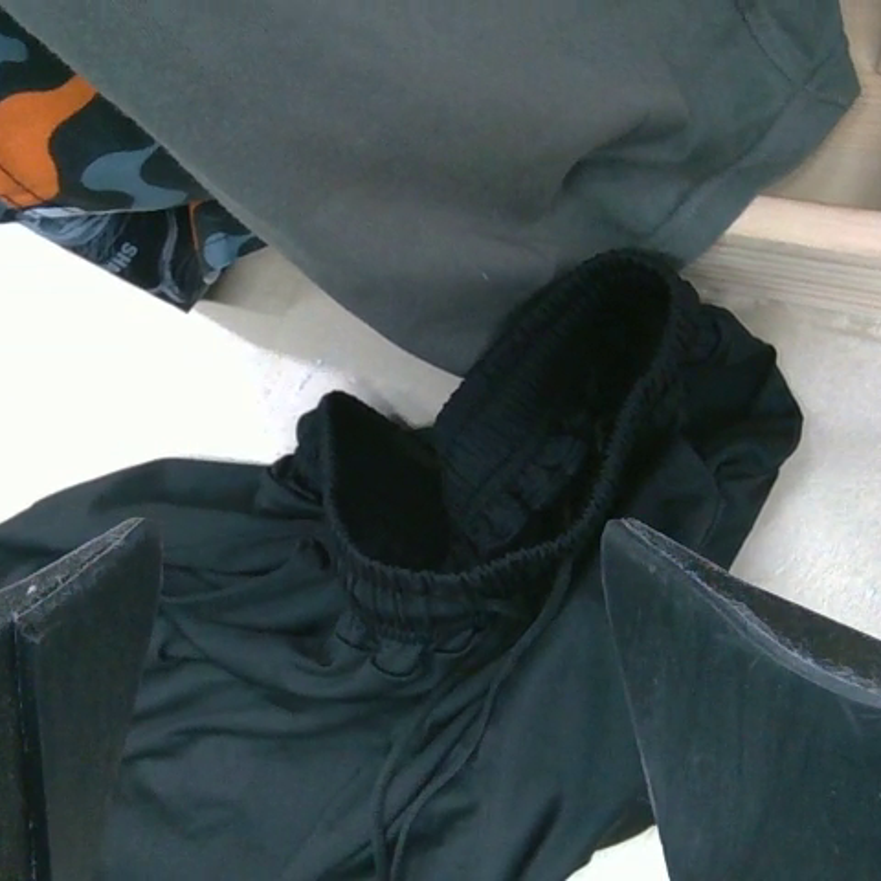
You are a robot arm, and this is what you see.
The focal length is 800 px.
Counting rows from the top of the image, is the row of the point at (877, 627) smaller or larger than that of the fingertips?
larger

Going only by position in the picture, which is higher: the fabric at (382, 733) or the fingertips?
the fingertips

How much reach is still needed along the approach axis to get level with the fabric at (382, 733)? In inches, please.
1.1 in

